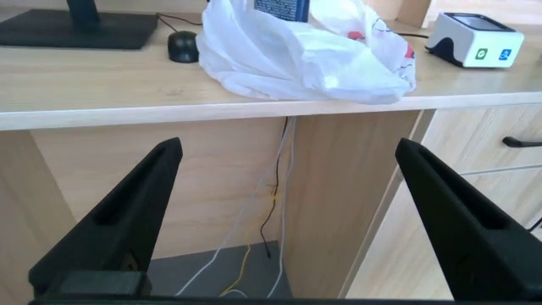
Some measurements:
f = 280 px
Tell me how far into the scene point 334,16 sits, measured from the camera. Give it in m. 0.455
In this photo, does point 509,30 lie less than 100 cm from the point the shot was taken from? Yes
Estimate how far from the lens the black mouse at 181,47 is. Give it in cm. 40.0
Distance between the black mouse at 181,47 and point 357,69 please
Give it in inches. 10.8
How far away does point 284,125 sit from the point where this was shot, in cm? 88.5
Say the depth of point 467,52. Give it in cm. 44.9
